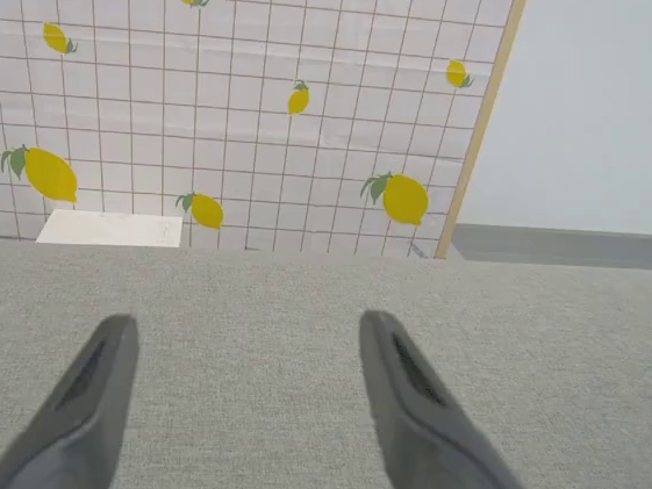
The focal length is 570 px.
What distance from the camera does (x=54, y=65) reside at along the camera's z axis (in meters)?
0.79

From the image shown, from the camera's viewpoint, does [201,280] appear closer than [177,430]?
No

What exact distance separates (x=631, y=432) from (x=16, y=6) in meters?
0.84

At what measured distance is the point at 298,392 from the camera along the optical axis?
30.6 centimetres

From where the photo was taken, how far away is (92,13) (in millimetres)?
769

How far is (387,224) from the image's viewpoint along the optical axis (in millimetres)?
1028

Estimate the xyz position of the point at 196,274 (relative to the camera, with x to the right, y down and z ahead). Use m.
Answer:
(-0.095, 0.022, 0.408)

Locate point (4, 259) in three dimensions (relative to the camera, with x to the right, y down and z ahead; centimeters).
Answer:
(-23.7, 0.9, 38.5)

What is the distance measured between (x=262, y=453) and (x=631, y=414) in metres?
0.22

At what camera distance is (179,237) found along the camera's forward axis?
89.5 centimetres

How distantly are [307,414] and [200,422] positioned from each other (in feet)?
0.19

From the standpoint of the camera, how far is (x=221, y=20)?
809mm

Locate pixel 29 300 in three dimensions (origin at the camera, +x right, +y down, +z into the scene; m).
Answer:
(-0.192, 0.035, 0.341)

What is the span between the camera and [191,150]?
2.936 feet

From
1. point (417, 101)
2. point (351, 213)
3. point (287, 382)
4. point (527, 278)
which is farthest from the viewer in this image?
point (351, 213)

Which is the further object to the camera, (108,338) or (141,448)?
(141,448)

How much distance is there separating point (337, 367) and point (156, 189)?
2.205 feet

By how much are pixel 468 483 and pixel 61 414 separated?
0.06 meters

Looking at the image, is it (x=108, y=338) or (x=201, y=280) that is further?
(x=201, y=280)

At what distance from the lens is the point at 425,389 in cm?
9.2

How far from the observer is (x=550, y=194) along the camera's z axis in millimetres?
1275

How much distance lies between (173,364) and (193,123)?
0.64 m

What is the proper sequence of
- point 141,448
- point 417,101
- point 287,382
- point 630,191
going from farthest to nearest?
point 630,191 → point 417,101 → point 287,382 → point 141,448
